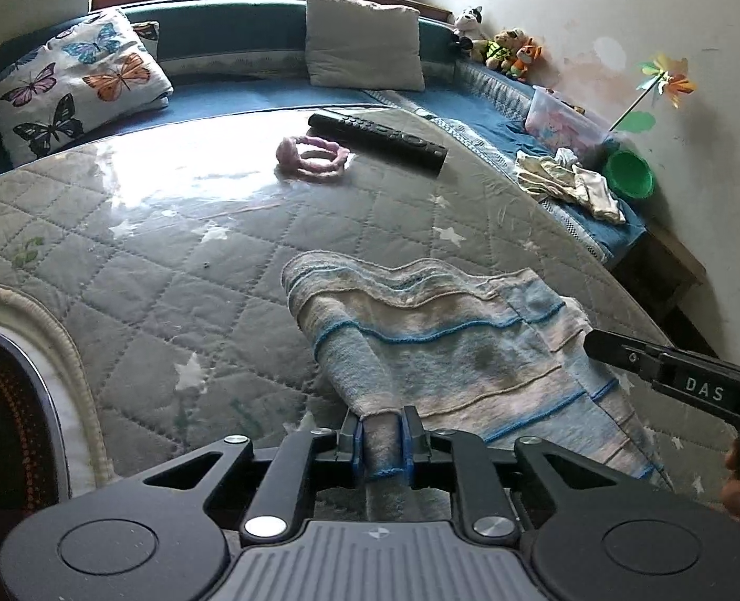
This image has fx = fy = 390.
what's the real distance the spot at (689,436) to the striped towel at (431,340)
[A] 18.7 cm [B] 26.8 cm [C] 38.4 cm
-> B
how far away is the quilted counter at (132,266) from the camera in this shot
[A] 47.5 cm [B] 97.0 cm [C] 23.2 cm
-> C
the depth at the striped towel at (431,340)?
[A] 34.6 cm [B] 7.3 cm [C] 12.3 cm [D] 20.6 cm
-> D
Now determine: the quilted mattress at (168,277) or the spot at (577,267), which is farther from the camera?
[A] the spot at (577,267) [B] the quilted mattress at (168,277)
-> A
Which one is farther, camera-wise: the spot at (632,274) or the spot at (440,172)?
[A] the spot at (632,274) [B] the spot at (440,172)
-> A
